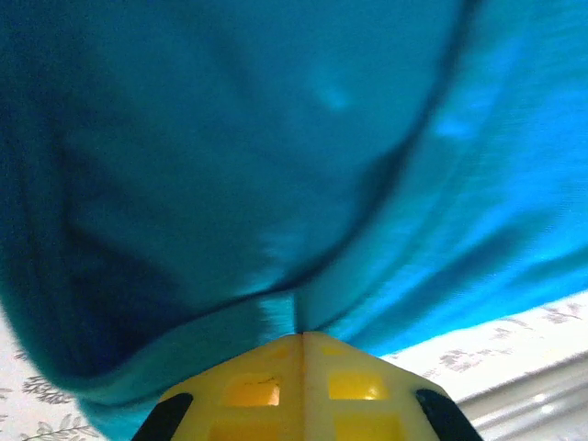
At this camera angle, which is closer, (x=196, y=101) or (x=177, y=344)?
(x=196, y=101)

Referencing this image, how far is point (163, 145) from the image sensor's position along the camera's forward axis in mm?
82

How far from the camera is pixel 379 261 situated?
11.3 cm

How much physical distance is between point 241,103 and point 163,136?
0.019 meters

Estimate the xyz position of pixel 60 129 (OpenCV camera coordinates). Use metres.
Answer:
(-0.051, -0.020, 0.076)

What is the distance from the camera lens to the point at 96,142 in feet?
0.260

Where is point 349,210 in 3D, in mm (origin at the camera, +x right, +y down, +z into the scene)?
(15, -3, 105)

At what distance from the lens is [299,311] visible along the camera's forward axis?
4.45 inches

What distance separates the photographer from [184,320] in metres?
0.107

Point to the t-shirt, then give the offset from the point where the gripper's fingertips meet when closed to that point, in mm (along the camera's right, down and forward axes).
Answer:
(277, 138), offset (-7, -55, -5)

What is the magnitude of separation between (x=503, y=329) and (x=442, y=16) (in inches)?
6.40

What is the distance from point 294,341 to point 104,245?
53mm

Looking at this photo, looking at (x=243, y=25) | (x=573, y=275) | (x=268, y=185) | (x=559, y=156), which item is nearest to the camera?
(x=243, y=25)

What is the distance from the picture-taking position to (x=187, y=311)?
105mm

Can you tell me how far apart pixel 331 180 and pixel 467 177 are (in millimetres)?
44

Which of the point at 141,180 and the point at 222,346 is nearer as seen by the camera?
the point at 141,180

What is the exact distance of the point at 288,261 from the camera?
107 millimetres

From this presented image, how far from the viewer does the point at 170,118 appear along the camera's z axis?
0.262 feet
